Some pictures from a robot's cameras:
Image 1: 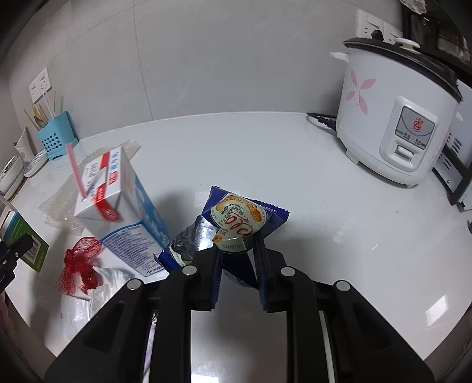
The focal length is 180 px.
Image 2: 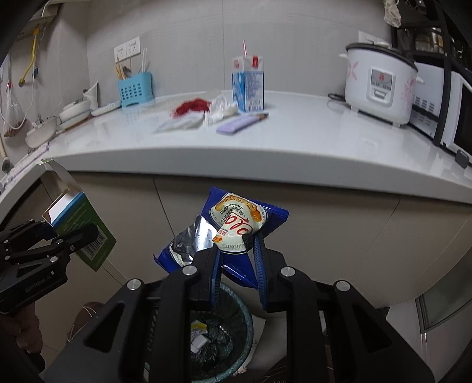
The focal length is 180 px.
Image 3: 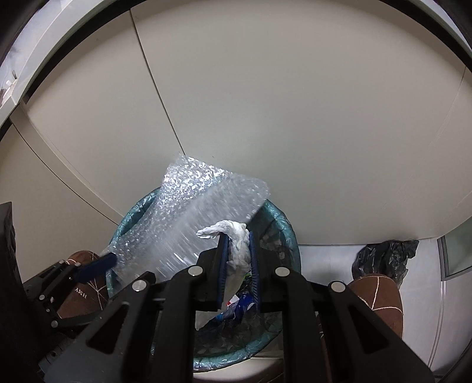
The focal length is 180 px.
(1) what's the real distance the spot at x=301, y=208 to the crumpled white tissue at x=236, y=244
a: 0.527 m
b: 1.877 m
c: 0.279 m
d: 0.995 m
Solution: c
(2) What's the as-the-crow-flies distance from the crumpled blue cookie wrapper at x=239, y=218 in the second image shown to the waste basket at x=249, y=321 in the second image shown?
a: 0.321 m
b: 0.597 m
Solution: a
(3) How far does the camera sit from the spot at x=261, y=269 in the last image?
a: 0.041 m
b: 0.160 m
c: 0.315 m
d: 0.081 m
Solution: d
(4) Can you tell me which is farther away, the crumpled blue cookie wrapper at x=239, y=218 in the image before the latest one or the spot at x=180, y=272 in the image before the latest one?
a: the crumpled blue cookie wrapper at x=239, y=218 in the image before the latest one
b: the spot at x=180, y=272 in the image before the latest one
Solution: a
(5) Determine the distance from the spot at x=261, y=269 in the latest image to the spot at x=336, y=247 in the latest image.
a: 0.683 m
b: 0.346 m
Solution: a
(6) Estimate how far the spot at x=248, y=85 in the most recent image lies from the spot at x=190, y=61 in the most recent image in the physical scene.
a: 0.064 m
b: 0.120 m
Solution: a
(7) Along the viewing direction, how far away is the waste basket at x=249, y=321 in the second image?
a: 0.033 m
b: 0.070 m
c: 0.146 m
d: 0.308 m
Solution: d
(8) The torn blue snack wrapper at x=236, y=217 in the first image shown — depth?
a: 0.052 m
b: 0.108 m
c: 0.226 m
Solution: b
